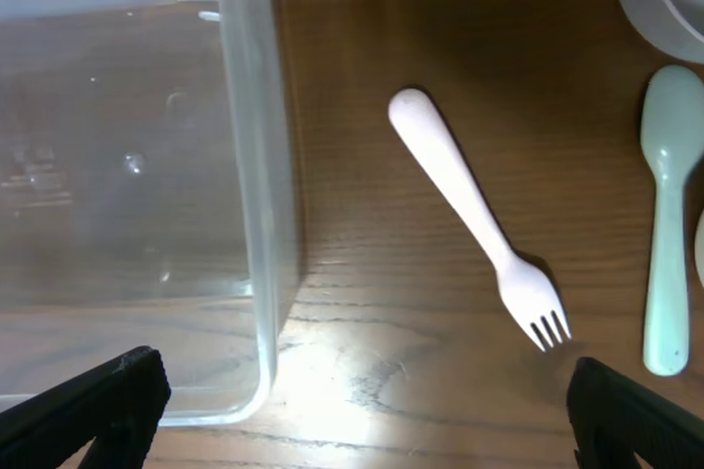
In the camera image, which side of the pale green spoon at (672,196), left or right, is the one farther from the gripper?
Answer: right
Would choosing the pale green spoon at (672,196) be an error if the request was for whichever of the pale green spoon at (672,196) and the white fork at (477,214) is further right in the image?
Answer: no
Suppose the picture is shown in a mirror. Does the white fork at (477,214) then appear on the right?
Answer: no
